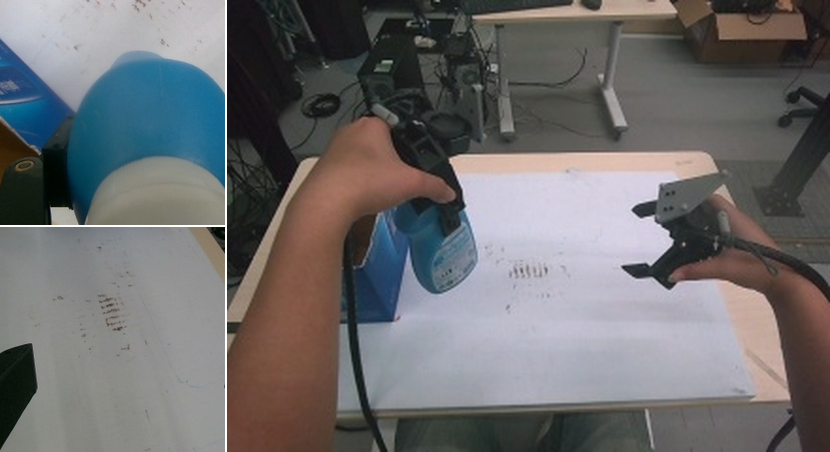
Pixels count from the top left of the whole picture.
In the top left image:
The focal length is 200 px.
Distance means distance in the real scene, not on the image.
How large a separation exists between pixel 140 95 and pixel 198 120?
2.1 centimetres

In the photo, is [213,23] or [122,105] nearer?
[122,105]

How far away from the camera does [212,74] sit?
0.335m

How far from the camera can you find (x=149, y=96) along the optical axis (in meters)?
0.070

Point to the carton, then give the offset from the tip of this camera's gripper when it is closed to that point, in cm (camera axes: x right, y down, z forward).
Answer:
(1, 89), offset (-14.7, -3.5, 13.4)

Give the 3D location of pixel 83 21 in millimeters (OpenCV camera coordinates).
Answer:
(-48, -150, 334)

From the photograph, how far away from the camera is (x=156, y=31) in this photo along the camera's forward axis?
0.327m

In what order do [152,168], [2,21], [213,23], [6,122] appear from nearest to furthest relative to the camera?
[152,168] → [6,122] → [213,23] → [2,21]

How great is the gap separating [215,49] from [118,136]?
32.6cm

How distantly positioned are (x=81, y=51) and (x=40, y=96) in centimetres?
10.2

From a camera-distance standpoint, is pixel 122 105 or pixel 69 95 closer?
pixel 122 105

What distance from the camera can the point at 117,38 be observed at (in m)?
0.336

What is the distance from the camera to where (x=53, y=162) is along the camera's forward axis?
0.077 m

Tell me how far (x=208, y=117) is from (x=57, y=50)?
1.070 ft

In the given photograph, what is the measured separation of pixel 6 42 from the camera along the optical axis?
0.355m

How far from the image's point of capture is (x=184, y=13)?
31.7 cm

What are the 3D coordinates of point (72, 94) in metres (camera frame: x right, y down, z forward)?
(-0.071, -0.033, 0.366)

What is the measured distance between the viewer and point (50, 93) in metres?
0.350
